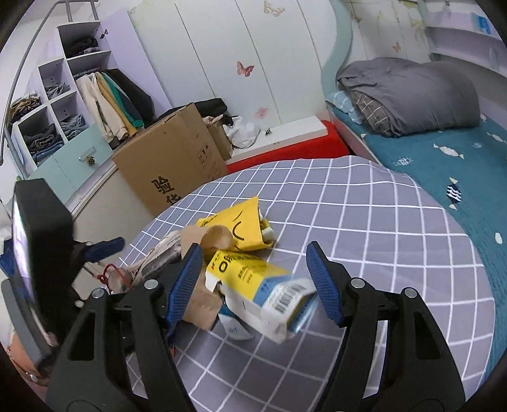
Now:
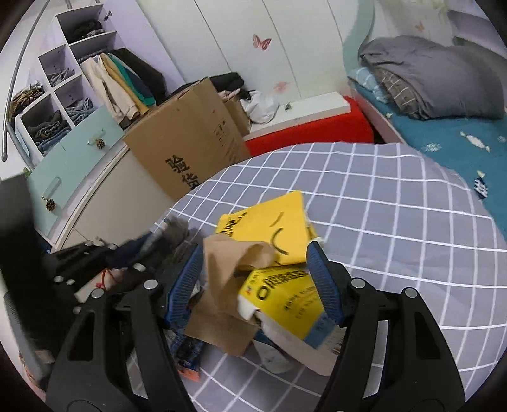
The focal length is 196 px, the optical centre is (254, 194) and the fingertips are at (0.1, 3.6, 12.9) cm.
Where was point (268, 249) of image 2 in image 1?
[227, 233]
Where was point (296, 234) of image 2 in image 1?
[250, 225]
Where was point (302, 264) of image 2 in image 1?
[258, 251]
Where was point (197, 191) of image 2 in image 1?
[179, 203]
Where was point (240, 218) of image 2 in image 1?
[211, 219]
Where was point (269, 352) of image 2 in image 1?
[231, 322]
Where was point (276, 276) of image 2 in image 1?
[234, 256]
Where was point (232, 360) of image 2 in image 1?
[203, 335]
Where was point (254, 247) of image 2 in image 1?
[215, 229]
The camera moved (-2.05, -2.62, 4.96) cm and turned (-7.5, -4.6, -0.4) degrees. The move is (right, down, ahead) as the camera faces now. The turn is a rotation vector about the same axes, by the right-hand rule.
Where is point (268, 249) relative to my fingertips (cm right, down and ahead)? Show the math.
Match in image 1: (227, 233)
Lens distortion: small
Corrected for the turn = (227, 233) rotated by (7.5, 4.6, 0.4) degrees = (243, 207)
Parallax in y = 207 - 249 = -42 px
Pixels from centre = 207 - 194 = 13 px
Depth = (focal length * move down - pixels from centre * move ahead) / parallax = (196 * (-2.62) - 13 * 4.96) / (-42) = (-513.52 - 64.48) / (-42) = -578 / (-42) = 13.8 cm
Right of the camera = (x - centre x) * depth / focal length = (268 - 254) * 13.8 / 196 = 1.0 cm
Down from the camera = (y - centre y) * depth / focal length = (249 - 194) * 13.8 / 196 = 3.9 cm
From the fingertips = (right, down, depth) - fingertips = (1.0, 3.9, 13.8) - (0.1, 3.6, 12.9) = (0.9, 0.3, 0.9) cm
Between the fingers? maybe
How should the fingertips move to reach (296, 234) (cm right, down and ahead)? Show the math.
Match in image 1: (250, 225)
Lens distortion: small
Corrected for the turn = (250, 225) rotated by (7.5, 4.6, 0.4) degrees = (266, 199)
Parallax in y = 199 - 234 = -35 px
Pixels from centre = 199 - 194 = 5 px
Depth = (focal length * move down - pixels from centre * move ahead) / parallax = (196 * (-2.62) - 5 * 4.96) / (-35) = (-513.52 - 24.8) / (-35) = -538.32 / (-35) = 15.4 cm
Right of the camera = (x - centre x) * depth / focal length = (296 - 254) * 15.4 / 196 = 3.3 cm
Down from the camera = (y - centre y) * depth / focal length = (234 - 194) * 15.4 / 196 = 3.1 cm
From the fingertips = (right, down, depth) - fingertips = (3.3, 3.1, 15.4) - (0.1, 3.6, 12.9) = (3.2, -0.5, 2.5) cm
Between the fingers? no
